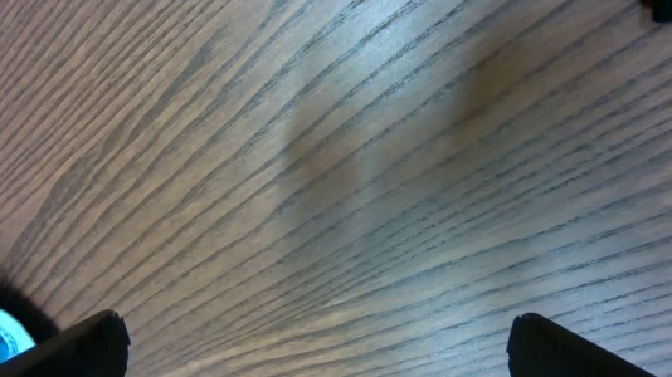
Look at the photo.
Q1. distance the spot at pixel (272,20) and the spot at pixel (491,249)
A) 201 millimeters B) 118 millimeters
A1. B

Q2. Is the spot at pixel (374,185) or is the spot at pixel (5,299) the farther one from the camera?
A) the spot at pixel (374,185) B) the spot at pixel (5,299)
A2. B

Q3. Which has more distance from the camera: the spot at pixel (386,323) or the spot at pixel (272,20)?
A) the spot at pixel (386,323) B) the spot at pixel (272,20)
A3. A

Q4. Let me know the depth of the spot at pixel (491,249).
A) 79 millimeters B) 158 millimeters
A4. B

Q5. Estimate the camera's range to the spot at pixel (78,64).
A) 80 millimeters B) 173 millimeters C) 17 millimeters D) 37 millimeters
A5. B

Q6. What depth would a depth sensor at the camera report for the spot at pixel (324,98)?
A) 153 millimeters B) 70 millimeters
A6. A

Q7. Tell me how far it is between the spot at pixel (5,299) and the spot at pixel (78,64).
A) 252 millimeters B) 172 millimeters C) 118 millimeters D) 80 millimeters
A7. B

